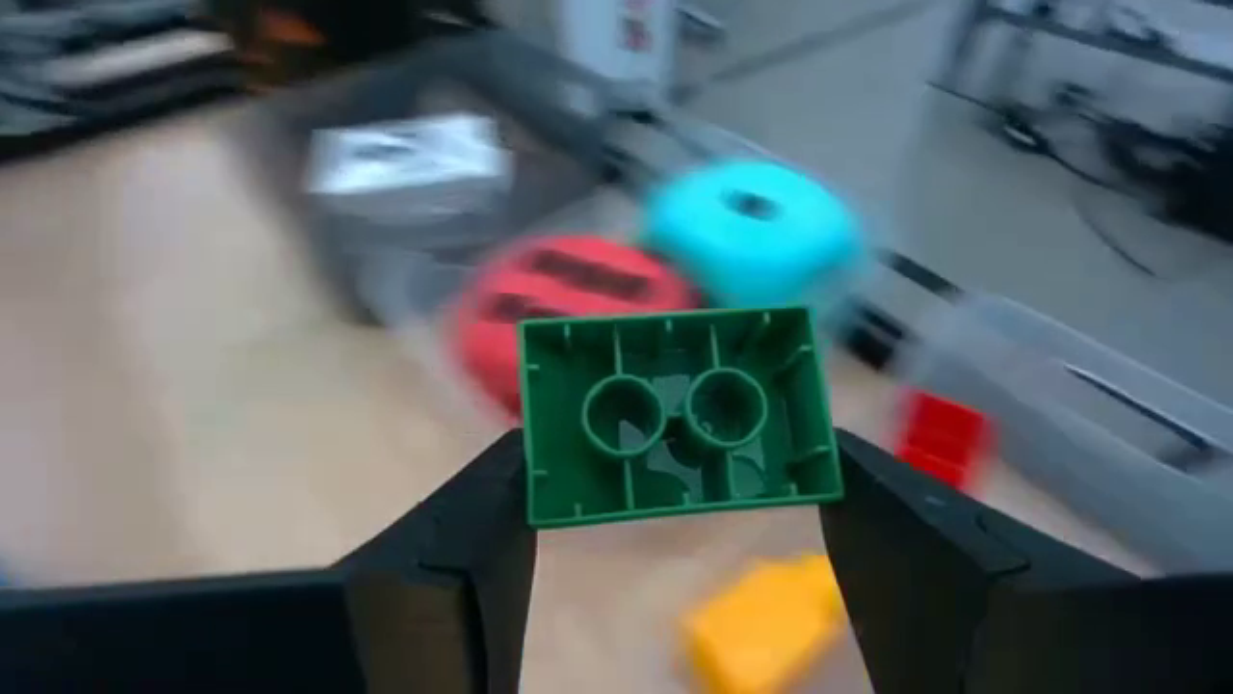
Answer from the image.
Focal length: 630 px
Prompt: the green studded plastic brick, width
(in cm)
Response: 3.0

Prompt: What is the real-world size of the green studded plastic brick at its longest (cm)?
Response: 4.6

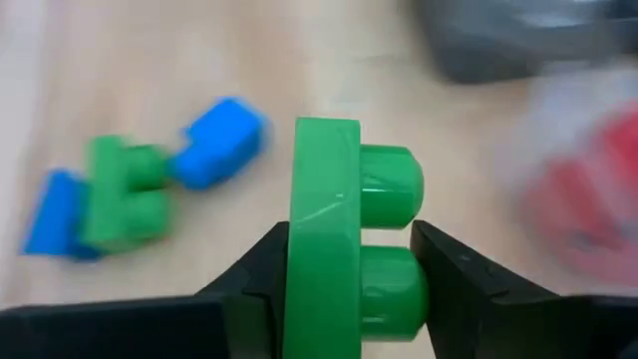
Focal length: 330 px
Prompt: the blue brick at [224, 134], width
(in cm)
Response: 3.6

Prompt: What is the real-world size of the blue brick at [224, 134] at its longest (cm)?
Response: 5.5

